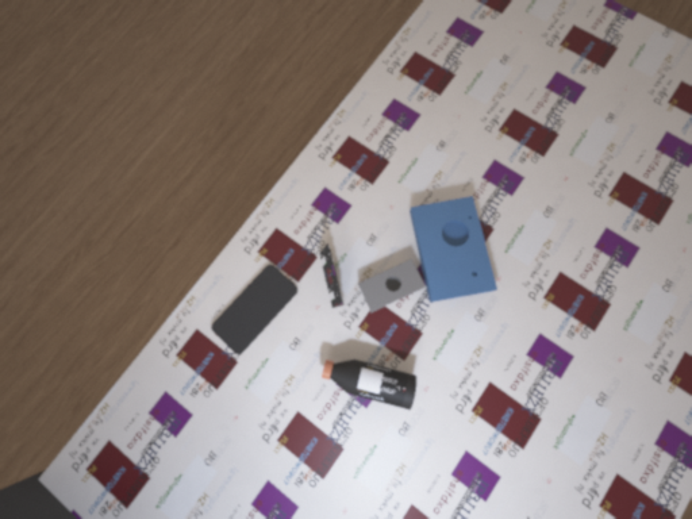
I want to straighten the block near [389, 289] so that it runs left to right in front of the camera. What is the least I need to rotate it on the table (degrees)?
Approx. 25°.
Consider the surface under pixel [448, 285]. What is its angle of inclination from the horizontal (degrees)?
Approx. 0°.
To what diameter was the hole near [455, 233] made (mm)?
Approx. 47 millimeters.
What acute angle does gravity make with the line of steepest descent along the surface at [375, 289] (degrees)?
Approx. 90°.
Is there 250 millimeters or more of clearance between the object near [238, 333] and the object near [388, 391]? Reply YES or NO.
NO.
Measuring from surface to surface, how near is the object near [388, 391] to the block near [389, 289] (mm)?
Approx. 80 millimeters.
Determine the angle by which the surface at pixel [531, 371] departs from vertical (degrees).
Approx. 90°.
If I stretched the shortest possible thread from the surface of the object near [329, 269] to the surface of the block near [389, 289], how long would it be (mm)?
Approx. 33 millimeters.
